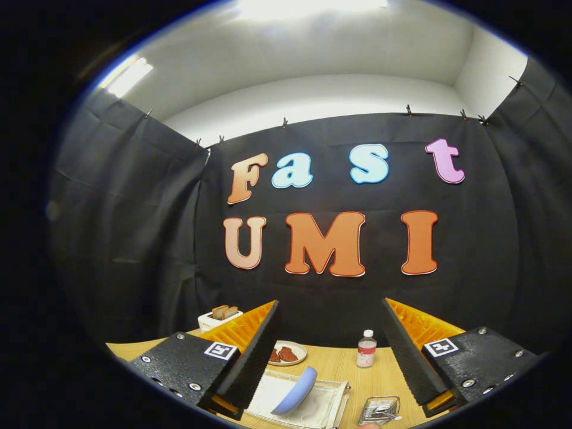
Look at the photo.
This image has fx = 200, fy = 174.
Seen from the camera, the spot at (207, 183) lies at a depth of 126 cm.
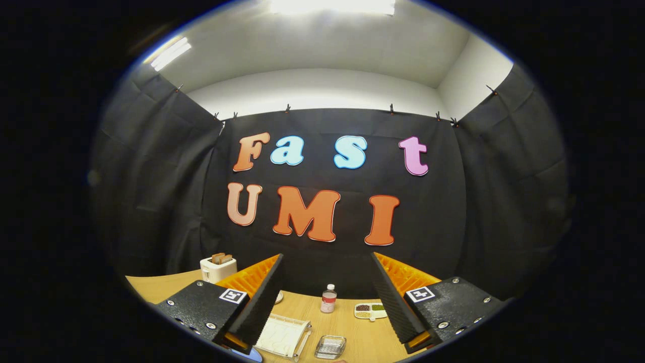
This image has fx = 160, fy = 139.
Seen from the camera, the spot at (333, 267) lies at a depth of 75 cm.
